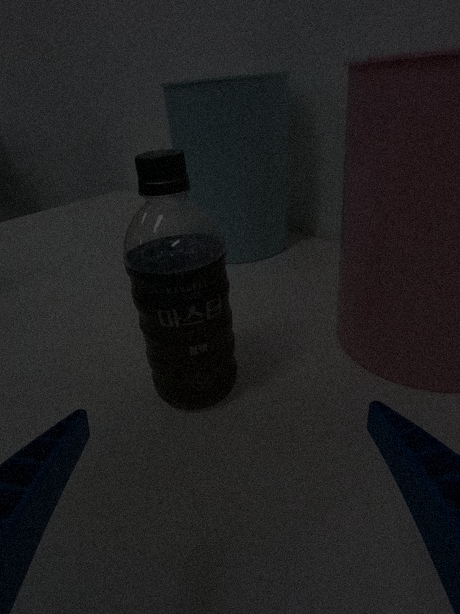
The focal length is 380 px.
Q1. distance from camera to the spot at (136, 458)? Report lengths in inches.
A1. 10.2

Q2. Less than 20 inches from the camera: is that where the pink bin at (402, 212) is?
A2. Yes.

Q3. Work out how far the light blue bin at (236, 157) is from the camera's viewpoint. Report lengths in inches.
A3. 17.4

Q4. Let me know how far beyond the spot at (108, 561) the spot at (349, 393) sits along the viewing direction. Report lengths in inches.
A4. 3.5

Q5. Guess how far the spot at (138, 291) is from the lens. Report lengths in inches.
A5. 9.6

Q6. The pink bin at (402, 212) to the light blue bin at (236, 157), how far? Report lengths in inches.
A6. 10.2

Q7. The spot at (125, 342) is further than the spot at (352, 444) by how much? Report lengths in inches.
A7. 5.0

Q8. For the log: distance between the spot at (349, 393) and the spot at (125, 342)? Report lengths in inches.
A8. 8.6

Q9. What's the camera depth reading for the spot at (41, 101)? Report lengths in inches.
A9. 44.2

